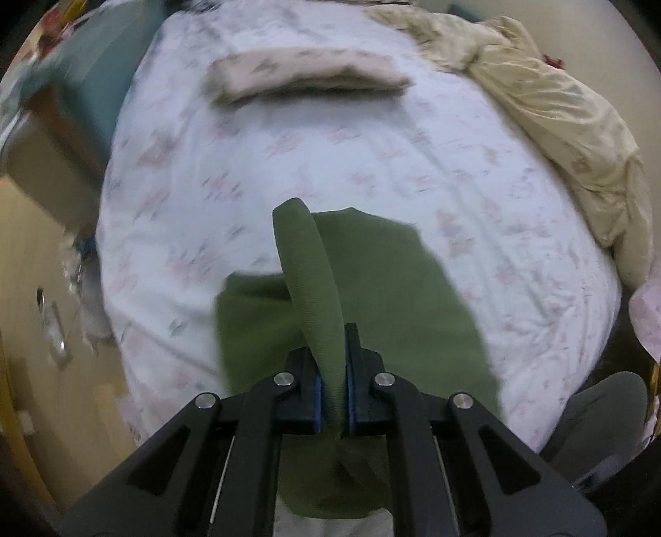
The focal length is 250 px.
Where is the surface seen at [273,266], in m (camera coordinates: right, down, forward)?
(-0.062, 0.001, 0.266)

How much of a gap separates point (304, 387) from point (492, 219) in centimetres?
41.1

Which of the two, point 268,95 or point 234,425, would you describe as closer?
point 234,425

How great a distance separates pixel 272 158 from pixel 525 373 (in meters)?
0.489

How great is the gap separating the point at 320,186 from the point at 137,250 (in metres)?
0.242

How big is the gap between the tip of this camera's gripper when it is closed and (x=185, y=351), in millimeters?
170

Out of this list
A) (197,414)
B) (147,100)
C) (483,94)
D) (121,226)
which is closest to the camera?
(197,414)

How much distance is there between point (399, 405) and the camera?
63 mm

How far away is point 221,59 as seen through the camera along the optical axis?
0.956ft

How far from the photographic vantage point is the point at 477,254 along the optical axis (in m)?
0.332

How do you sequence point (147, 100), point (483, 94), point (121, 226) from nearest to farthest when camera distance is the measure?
point (121, 226) → point (147, 100) → point (483, 94)

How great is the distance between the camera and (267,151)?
1.039 ft

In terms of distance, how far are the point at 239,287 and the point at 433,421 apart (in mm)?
211

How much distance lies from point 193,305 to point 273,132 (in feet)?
0.856

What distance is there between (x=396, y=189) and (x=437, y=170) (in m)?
0.099

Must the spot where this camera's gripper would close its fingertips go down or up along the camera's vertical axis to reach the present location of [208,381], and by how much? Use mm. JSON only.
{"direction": "down", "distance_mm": 76}

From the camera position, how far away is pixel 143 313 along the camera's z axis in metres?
0.212

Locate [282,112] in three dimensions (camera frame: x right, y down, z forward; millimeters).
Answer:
(-77, -240, 340)

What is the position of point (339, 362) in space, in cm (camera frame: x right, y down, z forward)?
(0.3, 3.5, 8.9)

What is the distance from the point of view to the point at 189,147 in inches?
11.30

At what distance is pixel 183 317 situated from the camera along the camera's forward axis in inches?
8.74

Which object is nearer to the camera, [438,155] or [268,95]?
[268,95]

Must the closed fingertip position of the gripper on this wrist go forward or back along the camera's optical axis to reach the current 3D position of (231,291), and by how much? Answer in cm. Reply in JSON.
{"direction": "forward", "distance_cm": 10.1}

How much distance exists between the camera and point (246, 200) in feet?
0.941

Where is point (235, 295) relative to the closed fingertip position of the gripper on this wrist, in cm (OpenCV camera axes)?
(-9.2, -0.7, 9.9)

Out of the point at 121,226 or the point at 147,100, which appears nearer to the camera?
the point at 121,226

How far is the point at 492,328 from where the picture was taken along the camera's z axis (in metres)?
0.296
